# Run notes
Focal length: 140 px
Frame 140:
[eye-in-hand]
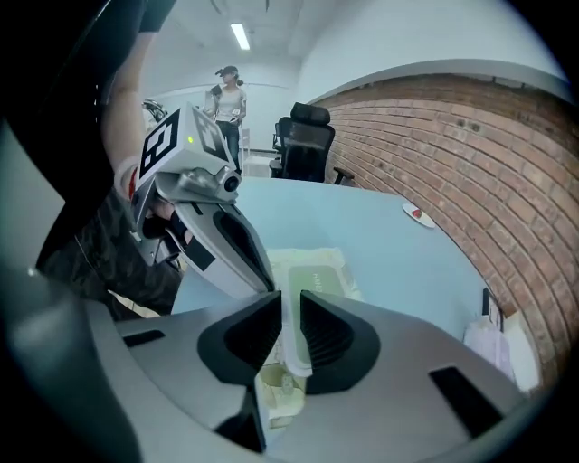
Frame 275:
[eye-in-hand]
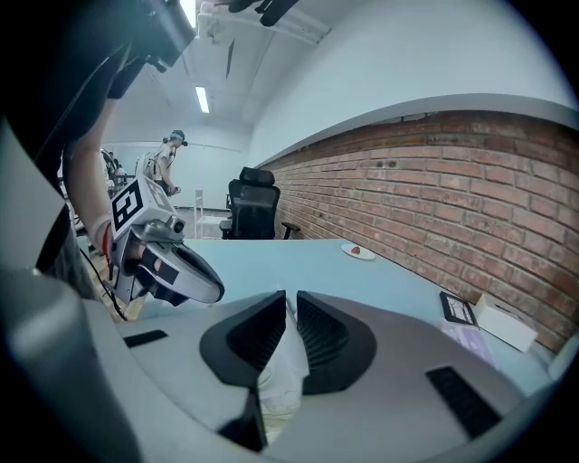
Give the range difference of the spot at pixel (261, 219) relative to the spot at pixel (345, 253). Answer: Approx. 803 millimeters.
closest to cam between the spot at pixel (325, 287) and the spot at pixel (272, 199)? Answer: The spot at pixel (325, 287).
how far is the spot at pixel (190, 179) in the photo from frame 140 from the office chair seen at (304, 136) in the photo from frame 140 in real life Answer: Approx. 1273 millimeters.
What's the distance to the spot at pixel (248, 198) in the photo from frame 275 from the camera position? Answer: Approx. 1292 millimeters.
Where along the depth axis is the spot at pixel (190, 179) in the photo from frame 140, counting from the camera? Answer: Approx. 92 millimeters.
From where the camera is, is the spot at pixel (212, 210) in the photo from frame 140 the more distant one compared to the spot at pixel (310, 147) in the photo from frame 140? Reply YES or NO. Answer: NO.
